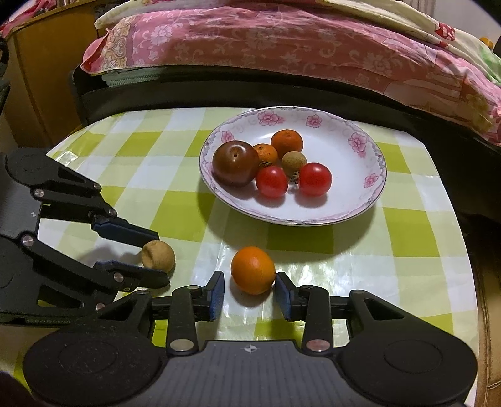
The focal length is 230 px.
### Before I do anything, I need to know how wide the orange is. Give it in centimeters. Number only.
2.9

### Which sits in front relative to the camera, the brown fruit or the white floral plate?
brown fruit

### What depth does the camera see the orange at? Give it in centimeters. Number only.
14.0

